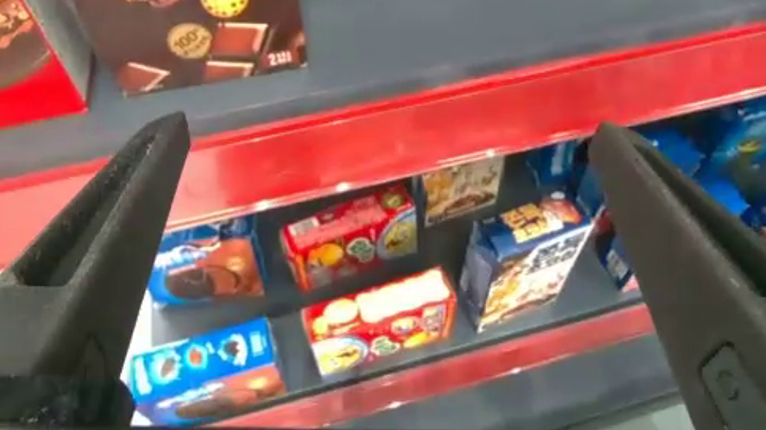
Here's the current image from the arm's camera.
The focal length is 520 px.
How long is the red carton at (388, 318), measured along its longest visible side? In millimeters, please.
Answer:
146
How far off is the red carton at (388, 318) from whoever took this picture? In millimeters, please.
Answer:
489
